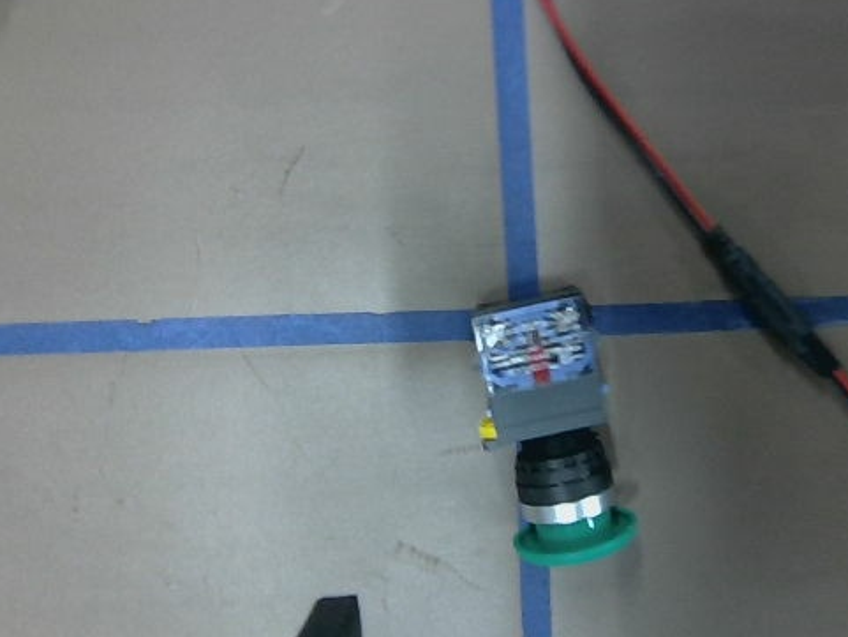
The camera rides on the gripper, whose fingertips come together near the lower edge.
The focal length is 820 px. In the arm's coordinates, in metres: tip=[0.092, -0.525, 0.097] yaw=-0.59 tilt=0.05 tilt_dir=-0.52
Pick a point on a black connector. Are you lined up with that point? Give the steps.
Black connector: pixel (773, 309)
Where the gripper would land: (572, 486)
Error right in the picture ≈ 0.066 m
Error up in the picture ≈ 0.048 m
Picture right, in the arm's axes = (cos(yaw), sin(yaw)) = (cos(-0.59), sin(-0.59)) = (0.831, -0.556)
Picture up, in the arm's axes = (-sin(yaw), cos(yaw)) = (0.556, 0.831)
Move = error right × picture right + error up × picture up = 0.066 × (0.831, -0.556) + 0.048 × (0.556, 0.831) = (0.082, 0.003) m
Target = tip + move = (0.092, -0.525) + (0.082, 0.003) = (0.174, -0.522) m
Length of the move = √(0.082² + 0.003²) = 0.082 m
Lined up (within 0.02 m)? 0.082 ≥ 0.02, so no
